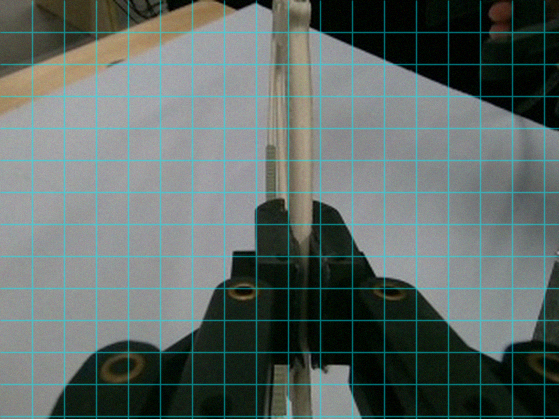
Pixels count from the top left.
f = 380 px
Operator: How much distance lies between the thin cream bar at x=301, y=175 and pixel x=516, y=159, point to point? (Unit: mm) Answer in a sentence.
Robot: They're about 422 mm apart.
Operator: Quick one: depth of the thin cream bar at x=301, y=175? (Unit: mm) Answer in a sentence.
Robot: It's roughly 86 mm from the lens.
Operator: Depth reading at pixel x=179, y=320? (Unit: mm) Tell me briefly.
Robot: Somewhere near 259 mm.
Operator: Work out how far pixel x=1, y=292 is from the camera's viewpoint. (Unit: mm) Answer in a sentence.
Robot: The depth is 252 mm.
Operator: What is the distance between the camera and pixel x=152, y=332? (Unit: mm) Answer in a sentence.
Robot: It's roughly 250 mm from the lens.
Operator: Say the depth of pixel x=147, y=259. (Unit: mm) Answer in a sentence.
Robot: It's roughly 285 mm from the lens.
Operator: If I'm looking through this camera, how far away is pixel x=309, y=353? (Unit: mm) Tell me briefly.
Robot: Maybe 87 mm.
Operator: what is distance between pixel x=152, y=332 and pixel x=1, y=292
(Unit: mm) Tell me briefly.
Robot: About 113 mm.
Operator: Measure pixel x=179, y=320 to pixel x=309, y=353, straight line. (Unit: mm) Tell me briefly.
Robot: About 193 mm apart.
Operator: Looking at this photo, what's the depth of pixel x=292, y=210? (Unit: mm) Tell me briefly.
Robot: Around 89 mm.
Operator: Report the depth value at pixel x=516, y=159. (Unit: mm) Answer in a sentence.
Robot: The depth is 424 mm.
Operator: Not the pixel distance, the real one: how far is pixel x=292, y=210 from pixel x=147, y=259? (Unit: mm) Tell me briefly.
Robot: Around 225 mm.
